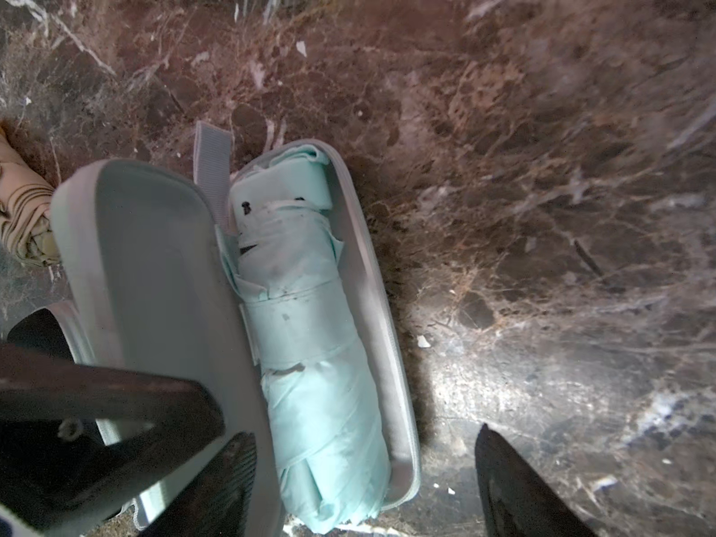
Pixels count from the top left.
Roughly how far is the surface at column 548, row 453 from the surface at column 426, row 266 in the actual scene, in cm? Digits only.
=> 10.2
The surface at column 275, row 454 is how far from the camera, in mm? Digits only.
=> 147
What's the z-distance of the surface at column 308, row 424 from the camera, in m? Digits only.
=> 0.135
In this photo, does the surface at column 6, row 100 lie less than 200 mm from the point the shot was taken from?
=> No
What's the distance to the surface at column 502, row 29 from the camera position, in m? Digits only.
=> 0.128
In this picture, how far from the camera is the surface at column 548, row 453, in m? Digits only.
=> 0.141
